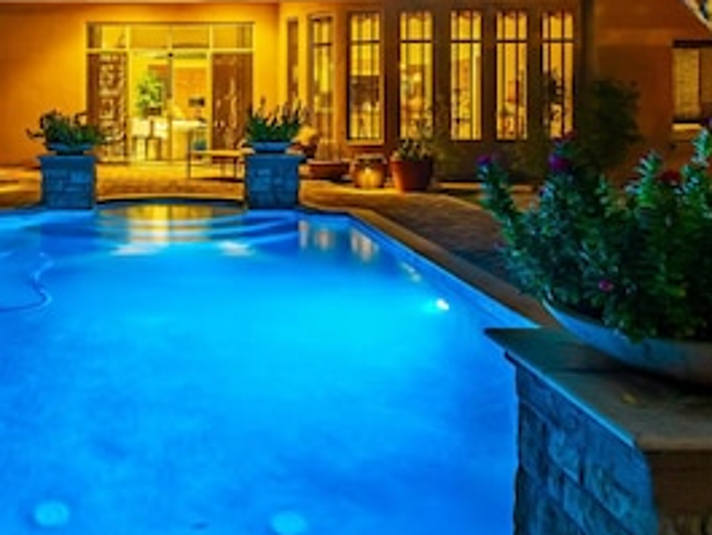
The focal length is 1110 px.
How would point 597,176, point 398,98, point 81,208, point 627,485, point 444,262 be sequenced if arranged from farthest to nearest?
1. point 398,98
2. point 81,208
3. point 444,262
4. point 597,176
5. point 627,485

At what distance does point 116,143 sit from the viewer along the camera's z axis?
18892mm

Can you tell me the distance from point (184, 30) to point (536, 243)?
16089mm

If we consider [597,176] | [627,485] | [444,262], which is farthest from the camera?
[444,262]

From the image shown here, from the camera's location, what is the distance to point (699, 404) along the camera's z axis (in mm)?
2767

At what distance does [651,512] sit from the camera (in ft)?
8.38

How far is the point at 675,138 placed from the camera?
17403mm

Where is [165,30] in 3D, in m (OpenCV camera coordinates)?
(-3.25, -4.06, 18.56)

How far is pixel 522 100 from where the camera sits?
17.2 metres

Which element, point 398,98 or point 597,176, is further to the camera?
point 398,98

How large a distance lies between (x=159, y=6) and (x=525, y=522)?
52.0ft

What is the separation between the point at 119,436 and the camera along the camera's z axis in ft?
18.5

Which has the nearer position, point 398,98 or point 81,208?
point 81,208

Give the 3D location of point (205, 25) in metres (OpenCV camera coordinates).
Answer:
(-2.56, -4.15, 18.65)

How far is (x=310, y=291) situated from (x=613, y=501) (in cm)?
690

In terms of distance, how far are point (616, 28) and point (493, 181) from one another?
14.0 metres

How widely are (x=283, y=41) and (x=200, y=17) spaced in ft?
4.97

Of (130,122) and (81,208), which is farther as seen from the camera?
(130,122)

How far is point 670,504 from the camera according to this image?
254 centimetres

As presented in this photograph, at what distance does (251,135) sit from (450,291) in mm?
5537

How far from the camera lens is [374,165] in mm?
15657

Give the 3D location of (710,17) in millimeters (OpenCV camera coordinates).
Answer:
(3987, -2884, 13287)

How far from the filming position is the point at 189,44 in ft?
61.2
